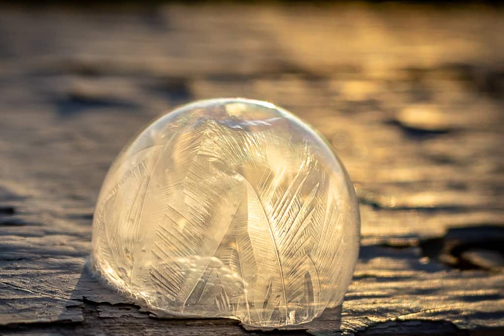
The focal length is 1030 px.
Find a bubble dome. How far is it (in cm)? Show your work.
Pixel: (228, 216)
Opposite edges: (98, 205), (358, 228)
Span in pixels = √((358 - 98)² + (228 - 205)²) = 261 px
True span ≈ 5.0 cm
Depth = focal length × true span / span in pixels = 1030 × 5.0 / 261 = 19.7 cm
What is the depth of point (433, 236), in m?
0.26
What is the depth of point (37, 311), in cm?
19.8
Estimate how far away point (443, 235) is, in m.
0.26
